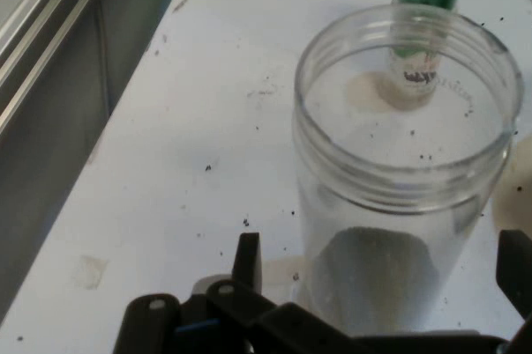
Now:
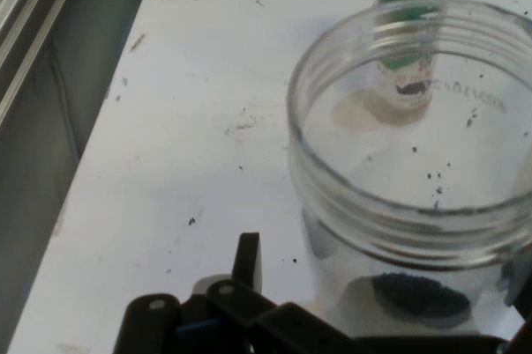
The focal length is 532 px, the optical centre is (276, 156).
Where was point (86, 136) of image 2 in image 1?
[118, 89]
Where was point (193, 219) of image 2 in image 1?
[210, 167]
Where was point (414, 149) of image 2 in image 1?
[412, 132]
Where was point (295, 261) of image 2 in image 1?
[293, 213]
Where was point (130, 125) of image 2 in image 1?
[164, 78]
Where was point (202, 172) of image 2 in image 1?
[222, 127]
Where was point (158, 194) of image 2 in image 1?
[182, 141]
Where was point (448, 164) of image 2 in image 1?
[440, 149]
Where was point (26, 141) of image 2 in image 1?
[64, 84]
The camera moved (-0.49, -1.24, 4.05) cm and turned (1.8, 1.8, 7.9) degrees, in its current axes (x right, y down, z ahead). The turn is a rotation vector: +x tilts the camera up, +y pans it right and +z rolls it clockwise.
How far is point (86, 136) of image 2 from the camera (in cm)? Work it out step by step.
In image 1: (118, 89)
Lens distortion: small
Without the rotation = (118, 89) rotated by (-1.8, -1.8, -7.9) degrees = (94, 129)
Disparity in x = 94 − 86 = 8 px, too small to triangulate
Estimated depth ≈ 75.5 cm
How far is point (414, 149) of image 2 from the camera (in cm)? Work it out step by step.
In image 1: (412, 132)
Lens distortion: small
Without the rotation = (412, 132) rotated by (-1.8, -1.8, -7.9) degrees = (391, 132)
Disparity in x = 391 − 414 = -23 px
Pixels from centre = 391 − 276 = 115 px
Depth = (focal length × move right − pixels from centre × move ahead) / disparity = (532 × (-0.49) − 115 × 4.05) / (-23) = (-260.68 − 465.75) / (-23) = -726.43 / (-23) = 31.6 cm
